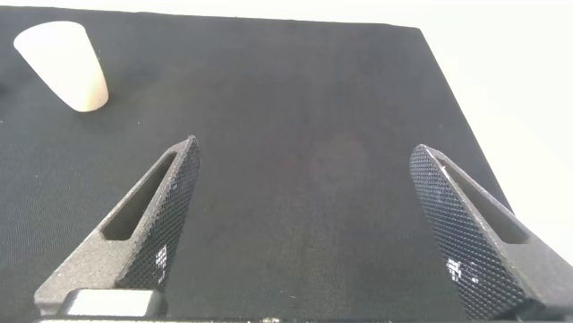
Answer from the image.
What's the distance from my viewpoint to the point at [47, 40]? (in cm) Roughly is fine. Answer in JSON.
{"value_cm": 38}

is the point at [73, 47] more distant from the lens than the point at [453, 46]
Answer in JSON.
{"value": false}

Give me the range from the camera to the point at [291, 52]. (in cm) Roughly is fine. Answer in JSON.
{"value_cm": 54}

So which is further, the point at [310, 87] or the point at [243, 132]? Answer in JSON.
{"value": "point at [310, 87]"}

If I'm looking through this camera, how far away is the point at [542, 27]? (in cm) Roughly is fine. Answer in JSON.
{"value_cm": 54}

